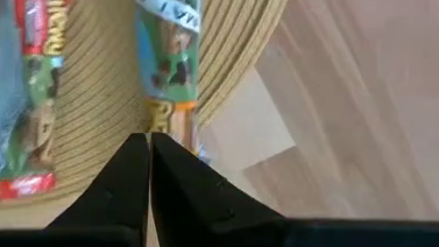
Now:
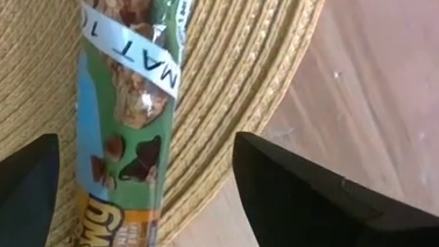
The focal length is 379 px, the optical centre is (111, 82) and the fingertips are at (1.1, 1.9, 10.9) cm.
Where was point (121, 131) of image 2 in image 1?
[167, 57]
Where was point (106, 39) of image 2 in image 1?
[150, 2]
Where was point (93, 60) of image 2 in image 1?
[144, 16]
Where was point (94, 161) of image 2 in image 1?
[153, 77]
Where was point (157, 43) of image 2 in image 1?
[182, 1]
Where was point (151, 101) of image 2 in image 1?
[182, 37]
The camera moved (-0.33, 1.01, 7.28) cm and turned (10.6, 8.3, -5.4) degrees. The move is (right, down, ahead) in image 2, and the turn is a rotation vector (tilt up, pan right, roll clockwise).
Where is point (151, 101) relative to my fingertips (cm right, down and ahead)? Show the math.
Match in image 1: (182, 37)
Lens distortion: small
Without the rotation = (182, 37) rotated by (-10.6, -8.3, 5.4) degrees = (127, 112)
Disparity in x = 127 − 151 = -24 px
Pixels from centre = 127 − 111 = 16 px
Depth = (focal length × move right − pixels from centre × move ahead) / disparity = (379 × (-0.33) − 16 × 7.28) / (-24) = (-125.07 − 116.48) / (-24) = -241.55 / (-24) = 10.1 cm
Right of the camera = (x − centre x) × depth / focal length = (151 − 111) × 10.1 / 379 = 1.1 cm
Down from the camera = (y − centre y) × depth / focal length = (101 − 82) × 10.1 / 379 = 0.5 cm
From the fingertips = (right, down, depth) − fingertips = (1.1, 0.5, 10.1) − (1.1, 1.9, 10.9) = (0.0, -1.4, -0.8) cm
Is that point where the fingertips would close? maybe
